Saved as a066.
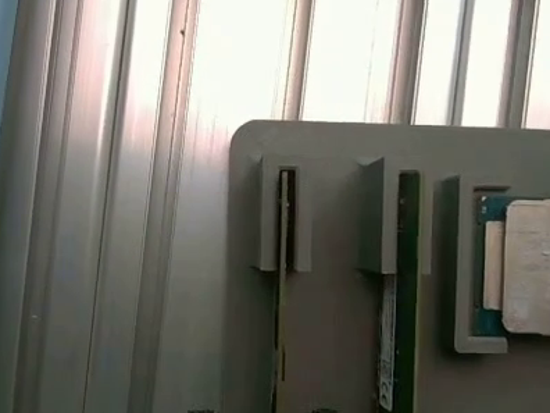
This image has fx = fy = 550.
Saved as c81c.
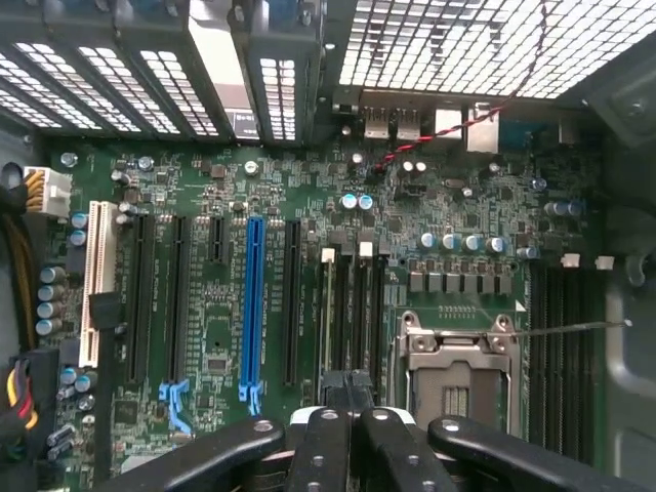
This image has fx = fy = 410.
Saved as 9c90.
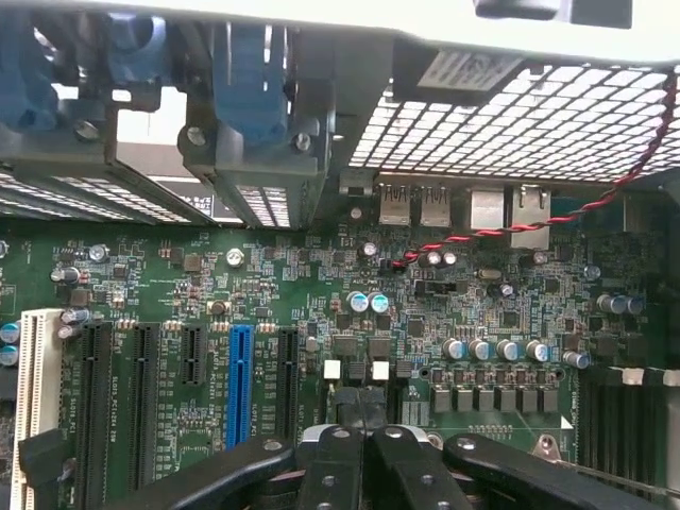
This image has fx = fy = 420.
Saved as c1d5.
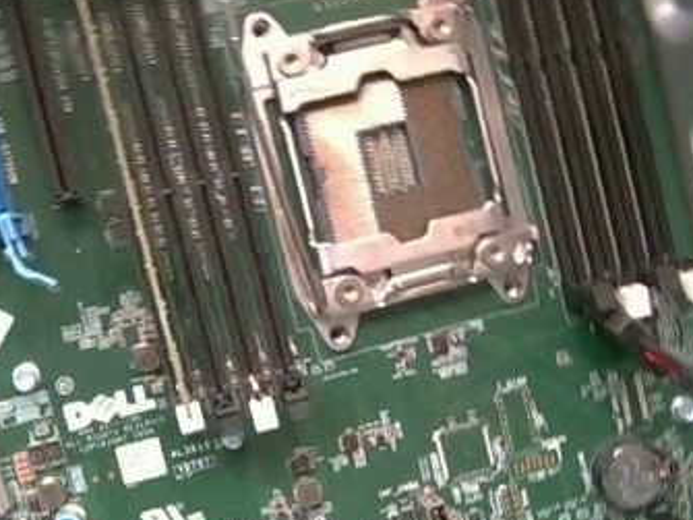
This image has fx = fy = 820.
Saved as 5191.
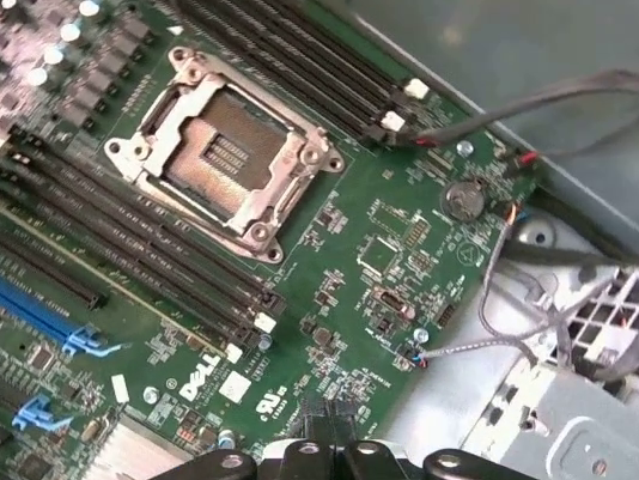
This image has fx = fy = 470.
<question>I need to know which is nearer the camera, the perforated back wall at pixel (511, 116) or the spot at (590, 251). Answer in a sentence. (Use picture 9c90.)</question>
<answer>Of the two, the perforated back wall at pixel (511, 116) and the spot at (590, 251), the one nearest the camera is the perforated back wall at pixel (511, 116).</answer>
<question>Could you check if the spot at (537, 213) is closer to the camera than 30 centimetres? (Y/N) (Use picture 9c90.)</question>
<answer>Y</answer>
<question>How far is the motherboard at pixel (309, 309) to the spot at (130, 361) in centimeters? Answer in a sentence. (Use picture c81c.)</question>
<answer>From the motherboard at pixel (309, 309) to the spot at (130, 361) it is 9.9 centimetres.</answer>
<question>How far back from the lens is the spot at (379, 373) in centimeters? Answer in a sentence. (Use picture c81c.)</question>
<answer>From the look of it, the spot at (379, 373) is 22.6 centimetres from the camera.</answer>
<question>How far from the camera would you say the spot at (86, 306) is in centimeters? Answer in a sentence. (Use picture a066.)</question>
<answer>In camera coordinates, the spot at (86, 306) has a depth of 18.3 centimetres.</answer>
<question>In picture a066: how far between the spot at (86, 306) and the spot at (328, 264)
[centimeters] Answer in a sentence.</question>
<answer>Measured in 3D, the distance from the spot at (86, 306) to the spot at (328, 264) is 8.4 centimetres.</answer>
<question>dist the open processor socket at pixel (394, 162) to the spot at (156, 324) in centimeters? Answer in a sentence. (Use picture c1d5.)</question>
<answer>The distance of the open processor socket at pixel (394, 162) from the spot at (156, 324) is about 8.6 centimetres.</answer>
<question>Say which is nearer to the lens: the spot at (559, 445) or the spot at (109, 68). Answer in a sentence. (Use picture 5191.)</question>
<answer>Between the spot at (559, 445) and the spot at (109, 68), the one more in the foreground is the spot at (559, 445).</answer>
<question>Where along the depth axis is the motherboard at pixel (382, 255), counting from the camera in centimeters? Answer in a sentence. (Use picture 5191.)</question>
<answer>The distance from the camera to the motherboard at pixel (382, 255) is 24.7 centimetres.</answer>
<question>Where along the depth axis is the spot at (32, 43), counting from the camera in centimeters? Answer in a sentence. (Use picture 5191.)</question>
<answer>The camera sees the spot at (32, 43) at a depth of 22.9 centimetres.</answer>
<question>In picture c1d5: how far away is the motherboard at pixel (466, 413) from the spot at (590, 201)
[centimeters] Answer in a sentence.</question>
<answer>The distance separating the spot at (590, 201) and the motherboard at pixel (466, 413) is roughly 7.6 centimetres.</answer>
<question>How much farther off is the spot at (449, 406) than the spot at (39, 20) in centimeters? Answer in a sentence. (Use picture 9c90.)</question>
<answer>The spot at (449, 406) sits deeper in the scene than the spot at (39, 20), by 12.6 centimetres.</answer>
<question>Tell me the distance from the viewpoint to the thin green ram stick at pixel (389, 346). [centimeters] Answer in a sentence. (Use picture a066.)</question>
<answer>The camera depth at the thin green ram stick at pixel (389, 346) is 17.4 centimetres.</answer>
